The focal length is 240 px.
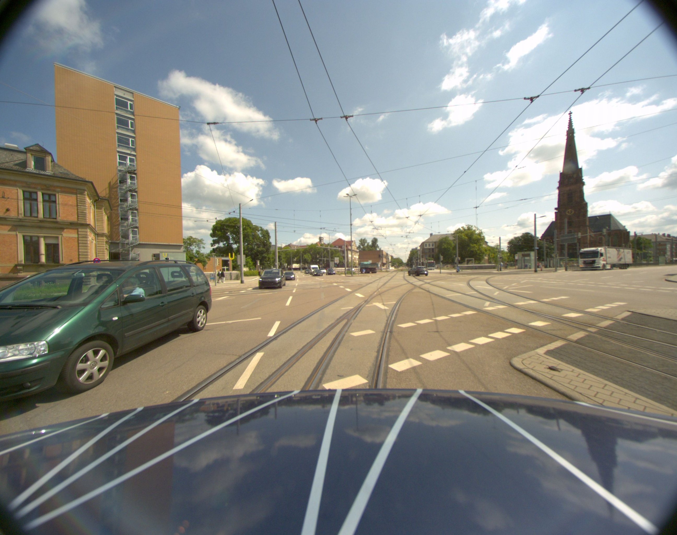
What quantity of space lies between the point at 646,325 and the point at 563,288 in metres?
11.6

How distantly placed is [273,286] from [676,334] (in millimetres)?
18559

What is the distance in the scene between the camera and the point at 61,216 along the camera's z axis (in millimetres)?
23032

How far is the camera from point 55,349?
9.20 feet

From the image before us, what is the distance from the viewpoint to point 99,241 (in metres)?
29.6

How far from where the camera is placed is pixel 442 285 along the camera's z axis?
66.0 feet

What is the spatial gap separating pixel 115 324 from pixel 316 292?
12.1 meters

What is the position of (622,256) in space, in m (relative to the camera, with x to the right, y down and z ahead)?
(51.82, -2.46, 43.60)

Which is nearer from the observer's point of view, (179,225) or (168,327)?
(168,327)

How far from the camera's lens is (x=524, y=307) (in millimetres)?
9350

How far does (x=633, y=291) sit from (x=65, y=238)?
45179 millimetres

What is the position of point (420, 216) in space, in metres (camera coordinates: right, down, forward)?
(6.33, -4.18, 18.59)

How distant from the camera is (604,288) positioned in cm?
1581

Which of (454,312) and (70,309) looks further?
(454,312)

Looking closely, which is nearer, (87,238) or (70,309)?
(70,309)

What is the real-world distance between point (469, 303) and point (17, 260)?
3642 cm

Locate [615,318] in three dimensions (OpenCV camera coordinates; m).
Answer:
(8.24, 1.46, 7.12)

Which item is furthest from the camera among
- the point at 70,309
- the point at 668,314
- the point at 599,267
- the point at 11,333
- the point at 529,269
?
the point at 529,269

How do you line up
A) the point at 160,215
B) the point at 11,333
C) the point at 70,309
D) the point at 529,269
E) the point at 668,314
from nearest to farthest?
the point at 11,333, the point at 70,309, the point at 668,314, the point at 160,215, the point at 529,269

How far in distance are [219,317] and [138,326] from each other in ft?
15.0

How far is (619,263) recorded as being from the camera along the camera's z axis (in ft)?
140

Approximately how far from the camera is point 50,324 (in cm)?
295

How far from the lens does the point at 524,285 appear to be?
18521 millimetres
